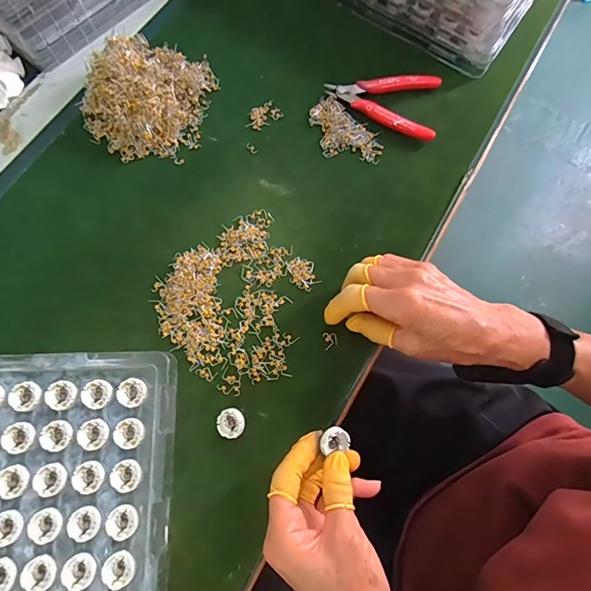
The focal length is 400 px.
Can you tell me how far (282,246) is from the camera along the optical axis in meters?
0.380

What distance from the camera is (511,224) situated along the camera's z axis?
1.264m

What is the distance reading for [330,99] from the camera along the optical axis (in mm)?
426

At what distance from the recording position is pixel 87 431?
314mm

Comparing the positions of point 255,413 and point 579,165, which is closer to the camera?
point 255,413

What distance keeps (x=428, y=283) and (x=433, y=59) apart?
12.00 inches

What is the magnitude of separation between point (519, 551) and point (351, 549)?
13.3 centimetres

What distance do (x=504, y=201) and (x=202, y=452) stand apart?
1285mm

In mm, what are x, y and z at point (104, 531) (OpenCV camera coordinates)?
(-142, 176, 298)

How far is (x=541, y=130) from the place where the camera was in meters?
1.288

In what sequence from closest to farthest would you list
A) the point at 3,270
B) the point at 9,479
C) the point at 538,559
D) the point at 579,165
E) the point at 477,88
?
1. the point at 538,559
2. the point at 9,479
3. the point at 3,270
4. the point at 477,88
5. the point at 579,165

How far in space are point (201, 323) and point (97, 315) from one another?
0.093 meters

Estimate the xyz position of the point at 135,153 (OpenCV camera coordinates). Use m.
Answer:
(-0.159, -0.141, 0.397)

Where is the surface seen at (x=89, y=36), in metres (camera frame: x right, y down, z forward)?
(-0.223, -0.282, 0.434)

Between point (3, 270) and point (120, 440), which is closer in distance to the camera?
point (120, 440)

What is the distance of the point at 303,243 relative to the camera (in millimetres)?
384

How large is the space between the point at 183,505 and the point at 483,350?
259mm

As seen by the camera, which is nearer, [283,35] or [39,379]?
[39,379]

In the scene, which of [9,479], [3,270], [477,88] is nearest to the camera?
[9,479]

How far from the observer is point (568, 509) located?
11.21 inches

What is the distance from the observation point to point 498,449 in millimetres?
413

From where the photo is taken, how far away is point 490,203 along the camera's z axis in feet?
4.233

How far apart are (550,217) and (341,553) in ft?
4.273
